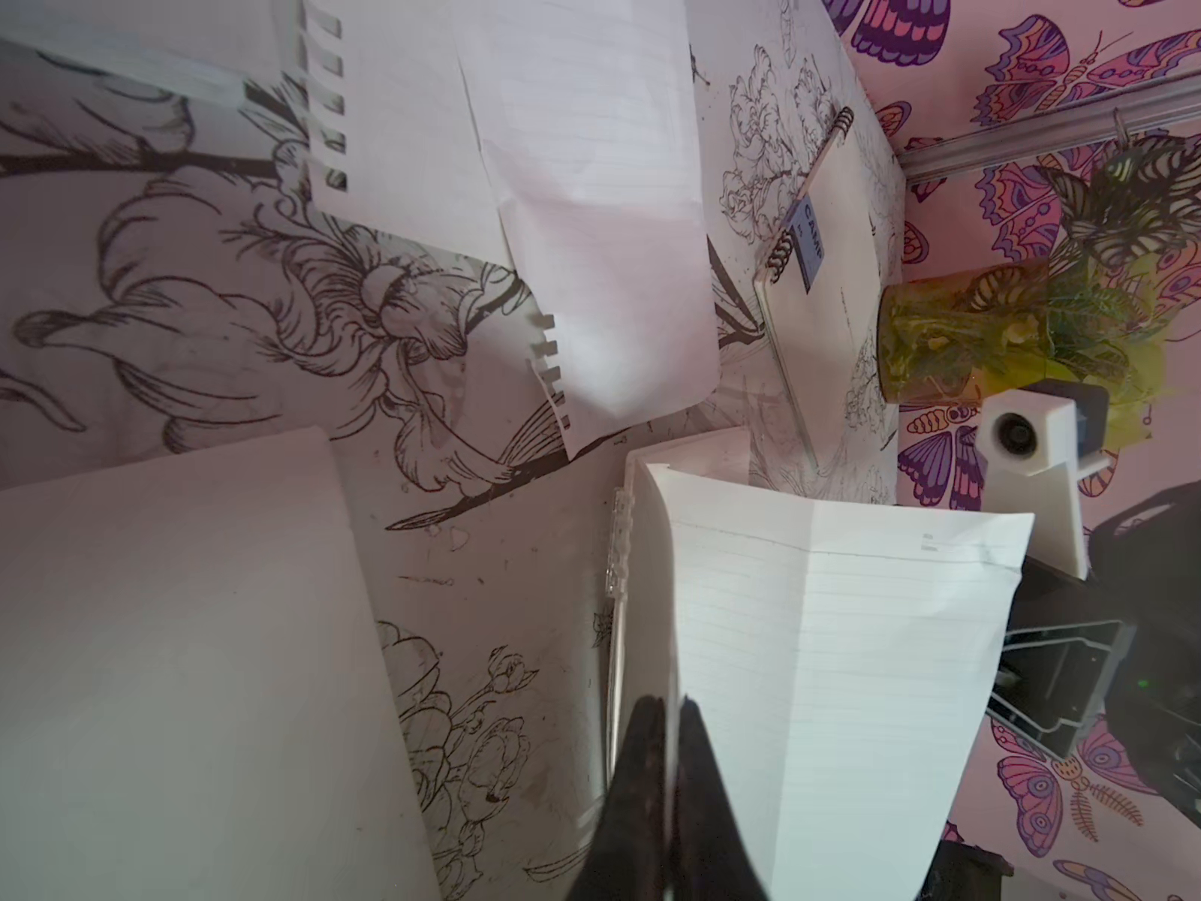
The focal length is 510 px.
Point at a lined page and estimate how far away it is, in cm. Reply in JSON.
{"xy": [910, 574], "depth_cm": 18.4}
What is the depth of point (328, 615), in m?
0.136
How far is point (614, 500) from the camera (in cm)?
22.6
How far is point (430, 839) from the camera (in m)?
0.162
